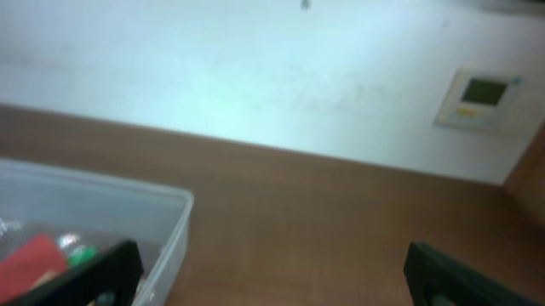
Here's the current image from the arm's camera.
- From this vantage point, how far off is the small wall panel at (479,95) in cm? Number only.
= 59.8
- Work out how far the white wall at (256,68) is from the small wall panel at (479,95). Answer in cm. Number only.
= 49.2
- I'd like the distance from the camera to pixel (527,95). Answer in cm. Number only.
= 59.1
